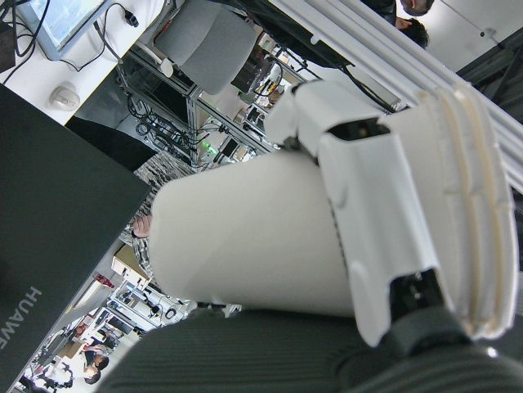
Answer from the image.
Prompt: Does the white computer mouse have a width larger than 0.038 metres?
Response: yes

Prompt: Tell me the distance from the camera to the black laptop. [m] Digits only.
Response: 0.558

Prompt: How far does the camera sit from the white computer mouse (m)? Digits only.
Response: 0.963

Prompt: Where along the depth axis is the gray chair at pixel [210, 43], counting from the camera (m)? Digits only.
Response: 2.009

